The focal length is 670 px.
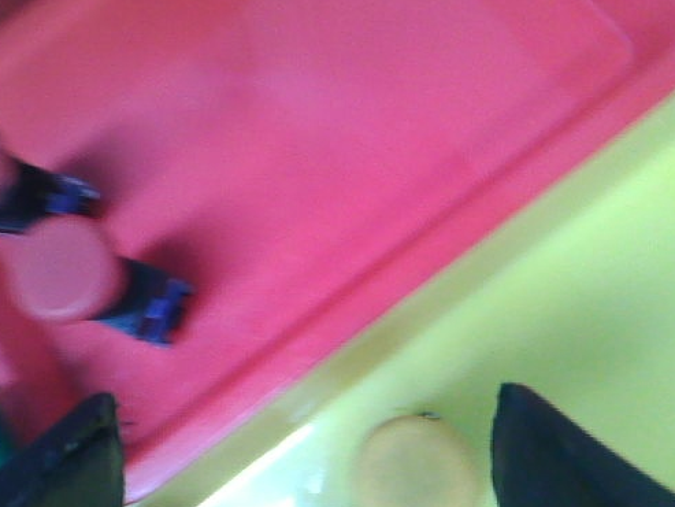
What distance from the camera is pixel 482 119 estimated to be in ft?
0.982

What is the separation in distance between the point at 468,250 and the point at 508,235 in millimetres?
24

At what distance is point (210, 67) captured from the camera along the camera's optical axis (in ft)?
1.052

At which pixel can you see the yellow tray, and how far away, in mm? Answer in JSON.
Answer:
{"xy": [609, 315], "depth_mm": 276}

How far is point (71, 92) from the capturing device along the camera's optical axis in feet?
1.077

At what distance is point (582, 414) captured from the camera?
0.269m

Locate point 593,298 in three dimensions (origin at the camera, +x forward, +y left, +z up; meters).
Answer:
(0.278, -0.103, -0.018)

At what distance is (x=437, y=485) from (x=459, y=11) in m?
0.213

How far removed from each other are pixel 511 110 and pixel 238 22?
13.4 cm

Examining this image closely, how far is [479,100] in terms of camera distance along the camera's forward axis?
0.301 metres

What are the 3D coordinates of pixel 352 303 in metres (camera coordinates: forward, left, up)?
(0.255, -0.006, -0.019)

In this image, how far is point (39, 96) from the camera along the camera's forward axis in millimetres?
329

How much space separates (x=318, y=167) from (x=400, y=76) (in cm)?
5.6

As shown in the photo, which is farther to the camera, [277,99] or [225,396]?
[277,99]

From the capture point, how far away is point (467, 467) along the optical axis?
0.199 m

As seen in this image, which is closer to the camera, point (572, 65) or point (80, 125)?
point (572, 65)

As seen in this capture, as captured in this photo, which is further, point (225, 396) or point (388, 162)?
point (388, 162)

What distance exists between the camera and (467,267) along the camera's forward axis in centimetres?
27.1

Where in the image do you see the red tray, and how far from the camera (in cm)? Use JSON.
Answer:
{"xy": [418, 122], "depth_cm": 30.2}
